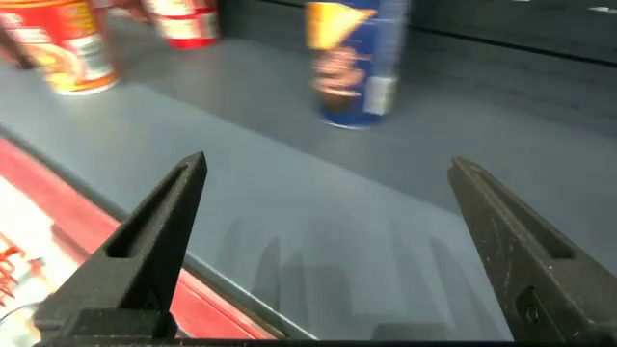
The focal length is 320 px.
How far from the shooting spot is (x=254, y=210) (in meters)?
0.206

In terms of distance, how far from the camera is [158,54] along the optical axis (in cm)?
38.7

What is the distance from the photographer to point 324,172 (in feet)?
0.758

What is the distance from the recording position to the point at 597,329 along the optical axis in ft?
0.202

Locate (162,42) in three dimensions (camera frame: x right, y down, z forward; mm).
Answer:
(-193, -173, 415)

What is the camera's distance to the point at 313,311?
162mm

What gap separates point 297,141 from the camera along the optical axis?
0.258 m

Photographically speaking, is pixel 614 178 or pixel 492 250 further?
pixel 614 178

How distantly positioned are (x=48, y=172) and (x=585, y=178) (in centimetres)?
39.9

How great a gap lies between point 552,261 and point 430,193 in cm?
14.7

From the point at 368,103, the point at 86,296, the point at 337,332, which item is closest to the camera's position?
the point at 86,296

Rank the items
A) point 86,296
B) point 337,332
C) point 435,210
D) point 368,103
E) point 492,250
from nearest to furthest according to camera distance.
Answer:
1. point 86,296
2. point 492,250
3. point 337,332
4. point 435,210
5. point 368,103

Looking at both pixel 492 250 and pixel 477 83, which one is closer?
pixel 492 250

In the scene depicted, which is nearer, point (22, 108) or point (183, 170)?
point (183, 170)

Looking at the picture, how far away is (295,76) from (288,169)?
5.52 inches

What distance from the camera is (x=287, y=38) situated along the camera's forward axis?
407 millimetres

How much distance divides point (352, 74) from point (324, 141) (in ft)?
0.191

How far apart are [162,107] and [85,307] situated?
266mm

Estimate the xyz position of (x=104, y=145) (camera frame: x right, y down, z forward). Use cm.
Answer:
(-16.7, -2.3, 25.7)

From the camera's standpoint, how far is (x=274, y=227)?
19.6 cm

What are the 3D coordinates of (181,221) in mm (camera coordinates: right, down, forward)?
(-39, 15, 97)

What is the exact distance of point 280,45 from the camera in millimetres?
407

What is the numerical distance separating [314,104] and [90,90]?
0.754 feet
